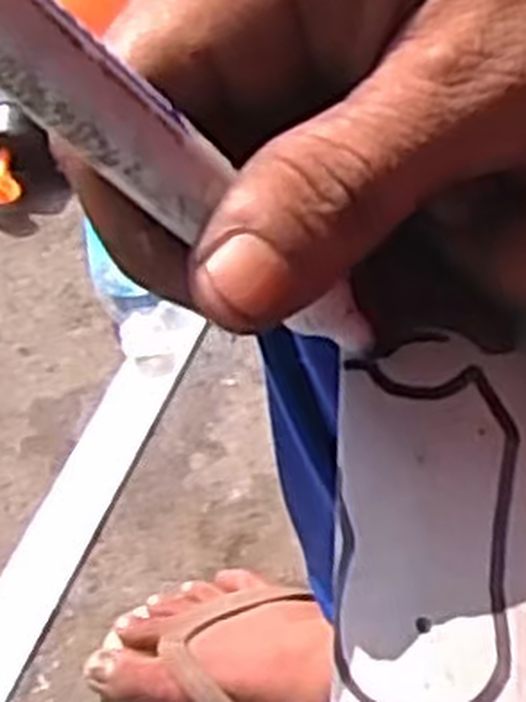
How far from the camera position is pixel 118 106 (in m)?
0.175

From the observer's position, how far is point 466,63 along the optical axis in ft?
0.604

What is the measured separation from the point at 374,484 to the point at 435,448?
1.4 cm

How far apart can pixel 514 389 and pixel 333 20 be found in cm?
8.3

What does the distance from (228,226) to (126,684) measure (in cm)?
50.1

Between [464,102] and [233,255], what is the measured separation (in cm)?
4.3

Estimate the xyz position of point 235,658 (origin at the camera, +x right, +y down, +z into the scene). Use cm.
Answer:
(-1.5, 16.9, 61.3)

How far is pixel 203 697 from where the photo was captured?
2.035 feet

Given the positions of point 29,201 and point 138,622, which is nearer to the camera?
point 138,622

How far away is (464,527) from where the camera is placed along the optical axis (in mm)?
219

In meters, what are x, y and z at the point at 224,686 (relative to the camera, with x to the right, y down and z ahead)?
(-0.021, 0.185, 0.613)

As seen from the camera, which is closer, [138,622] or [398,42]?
[398,42]

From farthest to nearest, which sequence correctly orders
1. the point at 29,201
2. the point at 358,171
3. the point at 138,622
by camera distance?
the point at 29,201, the point at 138,622, the point at 358,171

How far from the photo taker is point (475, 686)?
0.207 meters

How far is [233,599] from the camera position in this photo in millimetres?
656

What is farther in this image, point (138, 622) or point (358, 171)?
point (138, 622)

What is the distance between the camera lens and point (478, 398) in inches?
9.09

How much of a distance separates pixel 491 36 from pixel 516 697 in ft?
0.374

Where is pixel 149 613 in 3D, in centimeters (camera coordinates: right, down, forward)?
(-6.7, 15.5, 66.2)

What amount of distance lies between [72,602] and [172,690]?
0.100m

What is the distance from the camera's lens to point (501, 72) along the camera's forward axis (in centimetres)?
18.4

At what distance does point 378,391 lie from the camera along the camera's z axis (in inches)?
9.10

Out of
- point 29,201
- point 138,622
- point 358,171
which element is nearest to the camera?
point 358,171
